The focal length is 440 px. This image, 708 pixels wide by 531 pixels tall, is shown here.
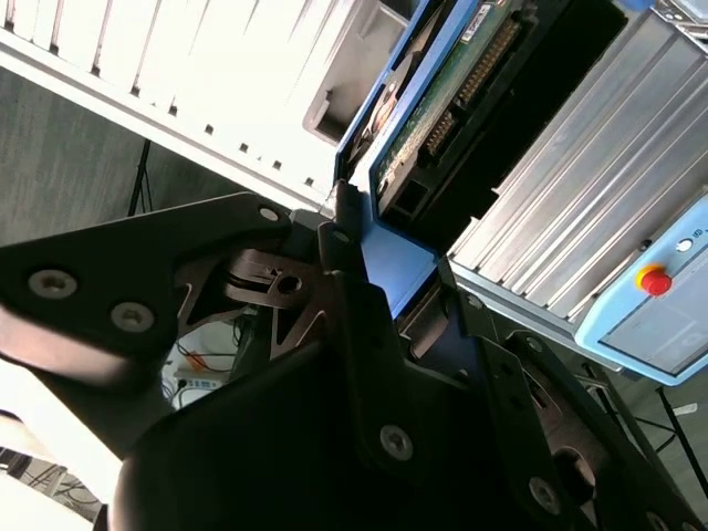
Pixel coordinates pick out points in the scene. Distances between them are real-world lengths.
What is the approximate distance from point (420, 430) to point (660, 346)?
0.67 meters

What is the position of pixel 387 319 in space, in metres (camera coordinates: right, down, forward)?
(0.007, 0.012, 0.091)

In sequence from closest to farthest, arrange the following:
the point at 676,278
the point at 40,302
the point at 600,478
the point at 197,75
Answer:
1. the point at 40,302
2. the point at 600,478
3. the point at 197,75
4. the point at 676,278

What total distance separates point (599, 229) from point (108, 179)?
53.05 inches

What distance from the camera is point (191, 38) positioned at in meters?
0.42

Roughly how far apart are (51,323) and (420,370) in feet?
0.22

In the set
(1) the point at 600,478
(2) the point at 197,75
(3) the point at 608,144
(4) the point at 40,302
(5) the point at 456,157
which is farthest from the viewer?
(3) the point at 608,144

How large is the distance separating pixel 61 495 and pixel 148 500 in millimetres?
2593

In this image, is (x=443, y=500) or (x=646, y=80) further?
(x=646, y=80)

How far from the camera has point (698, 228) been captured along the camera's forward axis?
47.8 centimetres

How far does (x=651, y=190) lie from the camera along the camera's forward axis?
501 millimetres

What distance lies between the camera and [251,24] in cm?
41.1

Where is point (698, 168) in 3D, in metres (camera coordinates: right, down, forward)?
(0.388, -0.106, 0.486)

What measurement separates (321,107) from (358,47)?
6.9cm

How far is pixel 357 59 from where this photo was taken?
41.9 cm

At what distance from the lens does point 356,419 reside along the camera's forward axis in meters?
0.07

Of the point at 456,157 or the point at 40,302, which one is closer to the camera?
the point at 40,302

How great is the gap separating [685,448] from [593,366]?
493 mm

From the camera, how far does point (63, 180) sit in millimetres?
1347

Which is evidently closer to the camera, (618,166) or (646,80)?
(646,80)

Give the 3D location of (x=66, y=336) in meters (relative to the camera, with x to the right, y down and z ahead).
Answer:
(-0.041, 0.011, 0.063)

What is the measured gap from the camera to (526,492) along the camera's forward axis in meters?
0.07

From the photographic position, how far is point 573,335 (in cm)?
59.3
